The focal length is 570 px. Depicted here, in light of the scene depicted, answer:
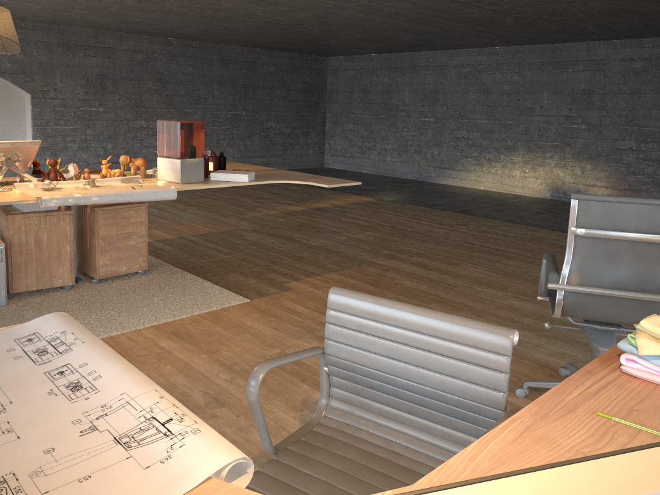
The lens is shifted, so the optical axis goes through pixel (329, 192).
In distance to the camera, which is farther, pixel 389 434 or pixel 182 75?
pixel 182 75

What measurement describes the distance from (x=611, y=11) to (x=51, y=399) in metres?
6.97

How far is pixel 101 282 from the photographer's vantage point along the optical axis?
4.16m

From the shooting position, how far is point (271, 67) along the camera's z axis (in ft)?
40.3

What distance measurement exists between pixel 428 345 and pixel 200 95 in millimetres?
10486

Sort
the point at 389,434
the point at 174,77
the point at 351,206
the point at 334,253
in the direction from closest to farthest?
the point at 389,434
the point at 334,253
the point at 351,206
the point at 174,77

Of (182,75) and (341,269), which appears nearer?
(341,269)

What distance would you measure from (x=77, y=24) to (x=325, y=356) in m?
9.13

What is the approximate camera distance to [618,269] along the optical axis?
7.58 ft

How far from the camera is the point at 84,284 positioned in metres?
4.09

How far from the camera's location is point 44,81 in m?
9.19

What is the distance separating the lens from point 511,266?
501cm

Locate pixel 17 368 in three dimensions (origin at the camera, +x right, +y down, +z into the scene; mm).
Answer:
(-680, 384, 1239)

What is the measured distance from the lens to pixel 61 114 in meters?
9.44

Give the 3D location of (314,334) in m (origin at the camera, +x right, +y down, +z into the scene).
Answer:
(-0.09, 0.84, 3.36)

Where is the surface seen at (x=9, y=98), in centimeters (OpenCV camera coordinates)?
(-516, -151, 917)

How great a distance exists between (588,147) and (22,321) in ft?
27.9

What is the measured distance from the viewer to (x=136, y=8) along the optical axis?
7333mm

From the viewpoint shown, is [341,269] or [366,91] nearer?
[341,269]

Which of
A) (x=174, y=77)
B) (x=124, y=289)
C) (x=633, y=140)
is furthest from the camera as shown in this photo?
(x=174, y=77)

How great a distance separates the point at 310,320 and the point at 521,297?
5.37 feet

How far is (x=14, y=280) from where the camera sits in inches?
147

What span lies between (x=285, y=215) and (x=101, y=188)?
334 cm
